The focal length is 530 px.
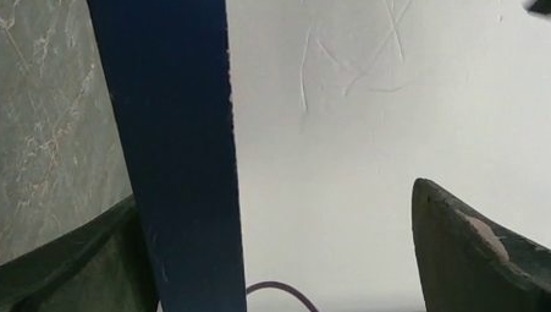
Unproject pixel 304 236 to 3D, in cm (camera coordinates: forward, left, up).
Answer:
(74.8, -4.2, -11.2)

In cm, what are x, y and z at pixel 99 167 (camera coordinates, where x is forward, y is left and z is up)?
(24.3, 8.0, -0.5)

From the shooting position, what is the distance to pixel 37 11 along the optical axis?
0.177 meters

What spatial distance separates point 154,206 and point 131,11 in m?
0.034

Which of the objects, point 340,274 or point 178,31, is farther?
point 340,274

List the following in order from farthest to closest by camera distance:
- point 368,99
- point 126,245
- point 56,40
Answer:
point 368,99 > point 56,40 > point 126,245

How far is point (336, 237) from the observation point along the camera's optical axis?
2.458 ft

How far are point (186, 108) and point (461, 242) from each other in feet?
0.198

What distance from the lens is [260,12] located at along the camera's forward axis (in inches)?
22.71

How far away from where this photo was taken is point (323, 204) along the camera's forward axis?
0.720 m

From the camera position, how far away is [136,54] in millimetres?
69

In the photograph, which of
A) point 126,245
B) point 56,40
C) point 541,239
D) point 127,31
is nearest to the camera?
point 127,31

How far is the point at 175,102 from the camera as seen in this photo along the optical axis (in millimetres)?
74

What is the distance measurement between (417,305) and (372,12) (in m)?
0.466

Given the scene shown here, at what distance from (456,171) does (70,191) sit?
591 millimetres

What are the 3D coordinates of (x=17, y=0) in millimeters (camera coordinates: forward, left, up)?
(162, 79, 48)

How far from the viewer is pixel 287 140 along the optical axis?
0.665 metres

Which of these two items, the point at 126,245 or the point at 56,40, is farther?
the point at 56,40

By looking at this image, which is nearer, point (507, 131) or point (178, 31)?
point (178, 31)

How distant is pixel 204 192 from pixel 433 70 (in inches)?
23.08

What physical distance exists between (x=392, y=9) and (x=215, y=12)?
1.826 ft

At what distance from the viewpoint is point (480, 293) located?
9.3cm

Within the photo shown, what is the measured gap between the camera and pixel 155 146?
79mm
